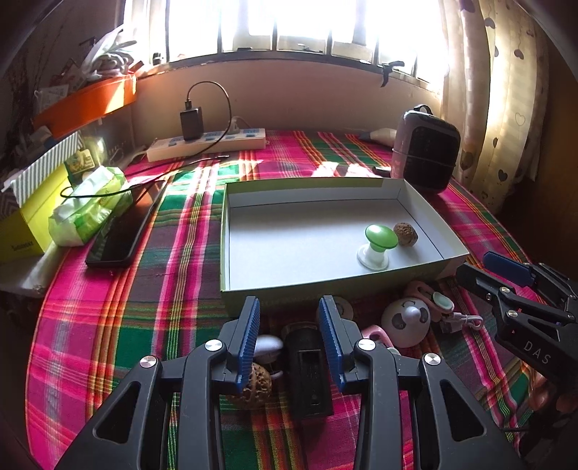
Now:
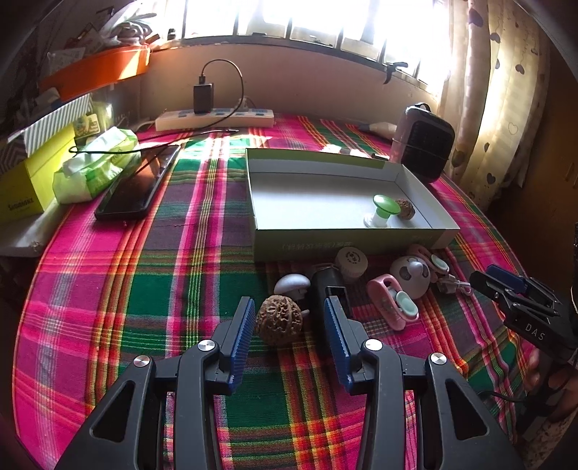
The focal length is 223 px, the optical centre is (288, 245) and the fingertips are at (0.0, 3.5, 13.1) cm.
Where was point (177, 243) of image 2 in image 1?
[158, 295]
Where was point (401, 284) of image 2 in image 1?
[392, 337]
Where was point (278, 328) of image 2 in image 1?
[242, 397]
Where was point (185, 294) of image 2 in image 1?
[164, 350]
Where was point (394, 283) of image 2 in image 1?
[383, 337]
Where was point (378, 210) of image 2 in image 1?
[371, 245]
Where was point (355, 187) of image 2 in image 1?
[351, 212]
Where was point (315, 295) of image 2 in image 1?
[287, 357]
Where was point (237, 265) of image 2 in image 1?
[213, 320]
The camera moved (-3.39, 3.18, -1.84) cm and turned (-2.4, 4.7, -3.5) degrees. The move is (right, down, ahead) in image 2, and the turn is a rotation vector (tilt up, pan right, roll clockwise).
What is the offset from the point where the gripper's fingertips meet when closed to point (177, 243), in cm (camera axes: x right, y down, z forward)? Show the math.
In image 1: (158, 295)
Lens distortion: too large to triangulate
Depth ~ 18.1 cm
Right of the camera ~ -9.9 cm
Down from the camera ~ -0.2 cm
From the fingertips = (right, down, depth) - fingertips = (-9.9, -0.2, 18.1) - (0.0, 3.5, 13.1) = (-9.9, -3.7, 5.0) cm
If I closed now, would that point be between the fingertips? no
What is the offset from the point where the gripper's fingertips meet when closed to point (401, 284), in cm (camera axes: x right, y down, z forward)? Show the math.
In image 1: (392, 337)
Lens distortion: too large to triangulate
Depth ~ 17.1 cm
Right of the camera ~ 9.6 cm
Down from the camera ~ 3.3 cm
From the fingertips = (right, down, depth) - fingertips = (9.6, 3.3, 17.1) - (0.0, 3.5, 13.1) = (9.6, -0.2, 4.0) cm
If I closed now, would that point be between the fingertips? no
